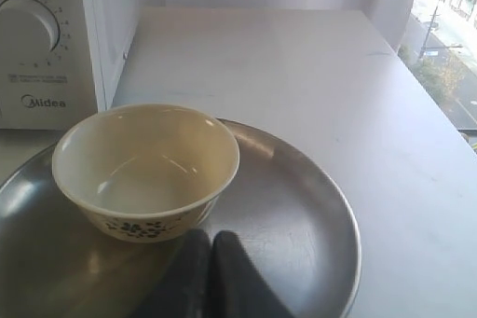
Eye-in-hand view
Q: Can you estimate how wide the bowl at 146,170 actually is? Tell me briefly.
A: The width of the bowl at 146,170 is 0.124 metres.
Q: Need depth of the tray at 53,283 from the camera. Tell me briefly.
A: The tray at 53,283 appears at a camera distance of 0.296 metres.
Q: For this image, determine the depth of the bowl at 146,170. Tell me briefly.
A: The distance between the lens and the bowl at 146,170 is 0.385 metres.
